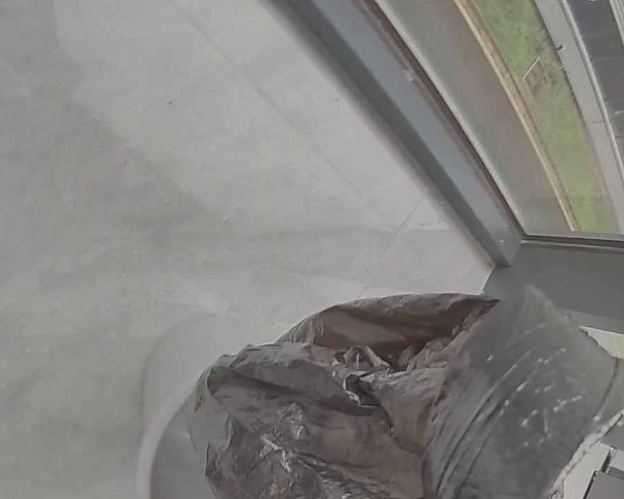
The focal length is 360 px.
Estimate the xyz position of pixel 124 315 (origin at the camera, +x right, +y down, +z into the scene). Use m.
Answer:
(-0.225, 0.069, 0.430)

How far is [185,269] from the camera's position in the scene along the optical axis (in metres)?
0.463

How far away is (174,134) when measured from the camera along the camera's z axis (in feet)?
1.488

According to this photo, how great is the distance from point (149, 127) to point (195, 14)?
0.518ft

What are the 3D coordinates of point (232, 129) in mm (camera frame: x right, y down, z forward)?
(-106, -152, 483)

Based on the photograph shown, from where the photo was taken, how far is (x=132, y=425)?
1.400 ft

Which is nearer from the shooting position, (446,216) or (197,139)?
(197,139)

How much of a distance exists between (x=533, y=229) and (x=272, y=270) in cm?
53.6

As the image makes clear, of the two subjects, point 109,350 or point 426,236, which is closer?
point 109,350

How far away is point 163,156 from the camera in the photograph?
17.65 inches

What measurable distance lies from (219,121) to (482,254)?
547mm

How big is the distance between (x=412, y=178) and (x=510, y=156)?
0.200 m

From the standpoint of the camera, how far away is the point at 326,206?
546mm

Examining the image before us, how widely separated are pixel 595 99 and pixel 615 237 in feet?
0.817

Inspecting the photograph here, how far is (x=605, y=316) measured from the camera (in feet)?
1.473

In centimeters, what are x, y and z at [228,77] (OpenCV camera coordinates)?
(-11.6, -22.1, 47.7)

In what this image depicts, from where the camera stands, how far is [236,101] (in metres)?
0.484

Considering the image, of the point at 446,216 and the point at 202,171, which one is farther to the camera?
the point at 446,216

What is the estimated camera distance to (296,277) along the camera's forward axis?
52.8cm

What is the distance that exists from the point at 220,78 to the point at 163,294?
27.3cm

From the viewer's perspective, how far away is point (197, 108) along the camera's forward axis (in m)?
0.462
